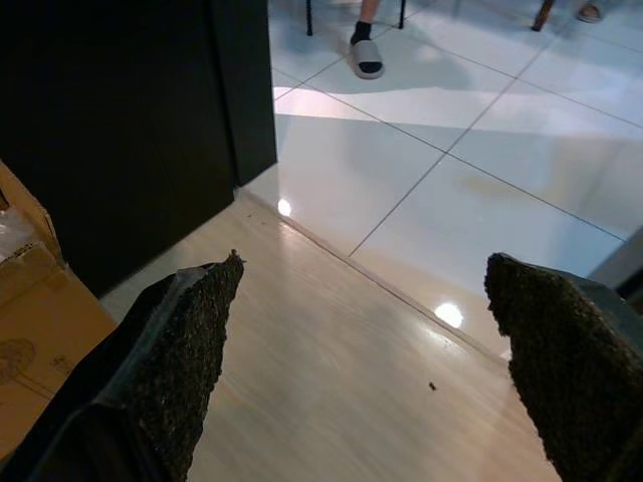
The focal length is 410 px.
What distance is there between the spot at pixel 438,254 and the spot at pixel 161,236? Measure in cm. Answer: ~61.4 cm
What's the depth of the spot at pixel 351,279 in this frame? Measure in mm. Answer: ~885 mm
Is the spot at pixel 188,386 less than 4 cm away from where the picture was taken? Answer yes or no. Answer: No
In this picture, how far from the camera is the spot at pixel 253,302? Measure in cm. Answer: ~84.2 cm
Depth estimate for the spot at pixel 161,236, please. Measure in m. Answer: ~0.867 m
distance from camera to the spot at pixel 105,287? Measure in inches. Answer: ~32.4 in
